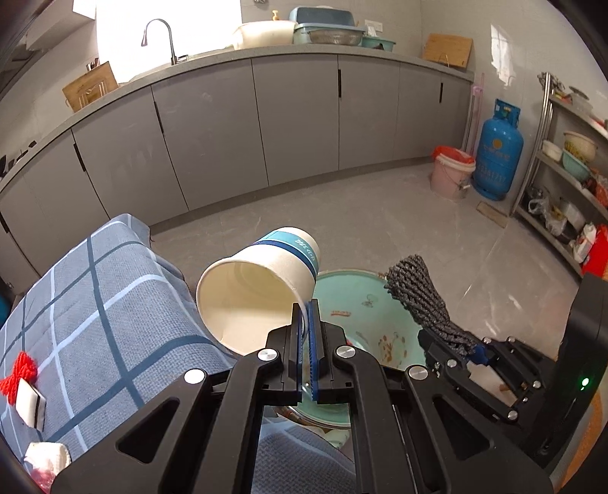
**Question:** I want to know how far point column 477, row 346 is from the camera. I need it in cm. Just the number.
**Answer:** 13

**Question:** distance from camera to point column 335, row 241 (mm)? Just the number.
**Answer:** 981

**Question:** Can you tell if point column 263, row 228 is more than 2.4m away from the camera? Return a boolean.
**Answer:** False

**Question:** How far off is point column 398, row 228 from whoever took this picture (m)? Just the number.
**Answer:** 1.02

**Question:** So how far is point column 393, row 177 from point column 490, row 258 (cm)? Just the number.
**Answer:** 78

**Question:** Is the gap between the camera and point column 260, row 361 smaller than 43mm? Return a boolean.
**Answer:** False

